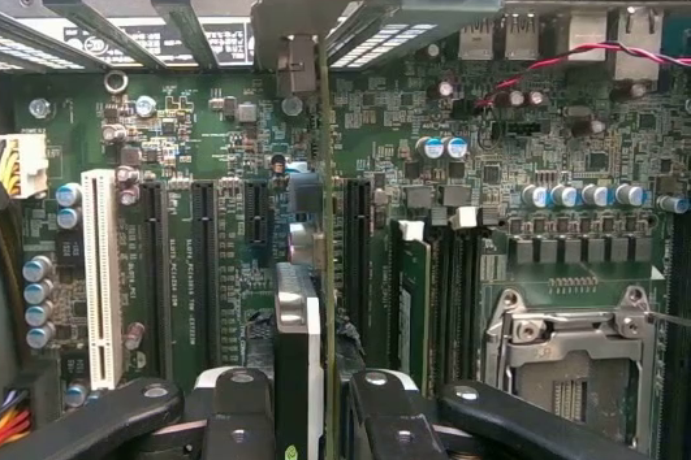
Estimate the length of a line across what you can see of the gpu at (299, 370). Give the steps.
Real span ≈ 1.2 cm
Edges: (275, 370), (323, 370)
Apparent span = 323 - 275 = 48 px
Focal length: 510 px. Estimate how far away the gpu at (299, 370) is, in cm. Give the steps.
Depth = focal length · real span / apparent span = 510 · 1.2 / 48 = 12.8 cm
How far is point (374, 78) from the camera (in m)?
0.208
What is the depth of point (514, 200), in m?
0.215
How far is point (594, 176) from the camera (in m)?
0.215
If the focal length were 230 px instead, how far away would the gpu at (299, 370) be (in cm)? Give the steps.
Depth = focal length · real span / apparent span = 230 · 1.2 / 48 = 5.8 cm
